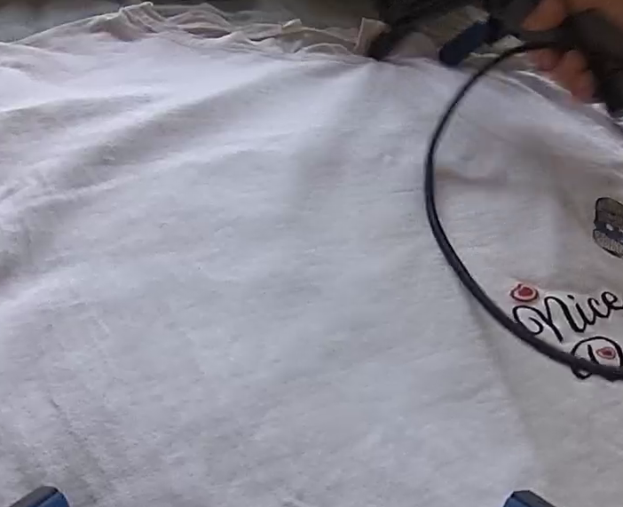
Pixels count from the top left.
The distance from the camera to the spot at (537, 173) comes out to 13.3 inches.
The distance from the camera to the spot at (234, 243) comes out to 9.3 inches.
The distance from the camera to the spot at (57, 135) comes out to 10.7 inches.
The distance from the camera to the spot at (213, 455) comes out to 6.3 inches.
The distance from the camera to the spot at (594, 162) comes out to 14.7 inches.
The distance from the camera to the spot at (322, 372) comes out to 7.6 inches.
